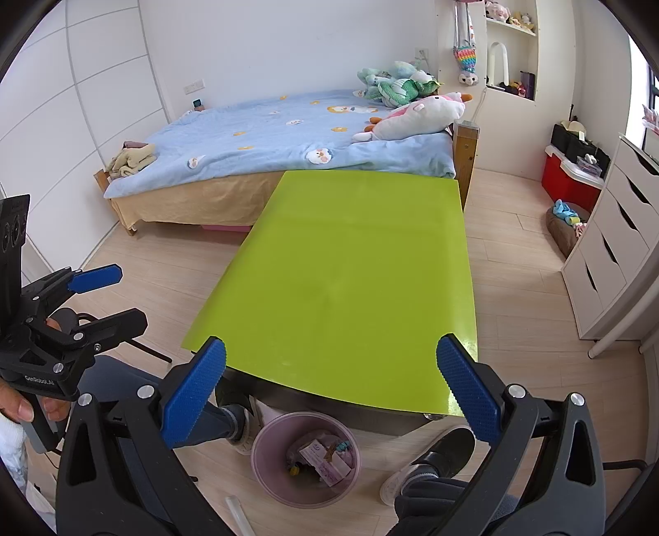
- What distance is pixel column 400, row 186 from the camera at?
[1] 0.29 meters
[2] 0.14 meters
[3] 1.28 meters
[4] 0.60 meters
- [4] 0.60 meters
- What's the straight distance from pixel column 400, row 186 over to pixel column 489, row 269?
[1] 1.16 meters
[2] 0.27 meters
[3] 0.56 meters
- [3] 0.56 meters
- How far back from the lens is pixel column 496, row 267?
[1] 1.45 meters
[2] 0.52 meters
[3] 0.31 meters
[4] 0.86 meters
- [4] 0.86 meters
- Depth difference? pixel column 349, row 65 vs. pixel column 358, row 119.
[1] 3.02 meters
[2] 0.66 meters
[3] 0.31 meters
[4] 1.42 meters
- [3] 0.31 meters
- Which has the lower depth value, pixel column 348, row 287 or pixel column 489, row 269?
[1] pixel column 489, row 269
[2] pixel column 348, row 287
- [2] pixel column 348, row 287
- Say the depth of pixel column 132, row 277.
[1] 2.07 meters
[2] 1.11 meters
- [2] 1.11 meters
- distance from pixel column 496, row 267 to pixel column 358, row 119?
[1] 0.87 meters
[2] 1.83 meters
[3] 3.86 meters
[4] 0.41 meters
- [1] 0.87 meters
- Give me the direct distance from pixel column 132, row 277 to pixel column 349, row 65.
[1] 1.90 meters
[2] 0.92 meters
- [1] 1.90 meters
